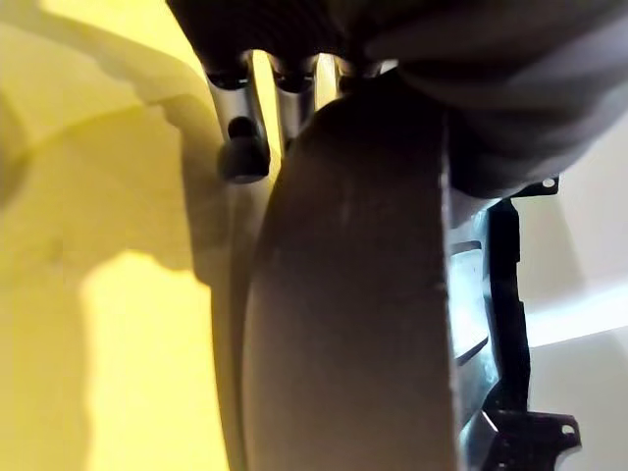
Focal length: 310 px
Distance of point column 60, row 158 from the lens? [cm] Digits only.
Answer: 7.8
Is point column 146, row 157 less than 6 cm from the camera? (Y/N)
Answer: N
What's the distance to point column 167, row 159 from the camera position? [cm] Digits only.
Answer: 8.8
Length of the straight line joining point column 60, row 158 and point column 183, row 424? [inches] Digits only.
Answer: 2.8
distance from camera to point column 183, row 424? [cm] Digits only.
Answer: 6.3
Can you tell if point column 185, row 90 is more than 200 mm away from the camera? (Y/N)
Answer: N
